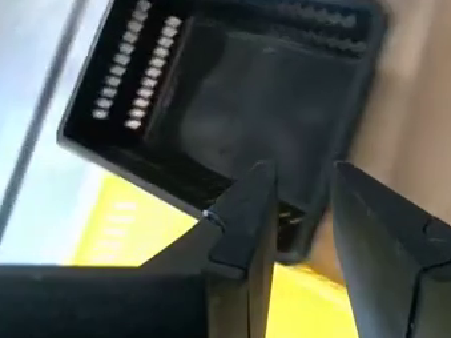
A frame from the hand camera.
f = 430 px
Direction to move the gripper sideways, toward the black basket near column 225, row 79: left.
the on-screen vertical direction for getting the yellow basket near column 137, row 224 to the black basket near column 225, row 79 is up
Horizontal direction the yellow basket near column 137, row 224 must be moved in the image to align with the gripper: right.
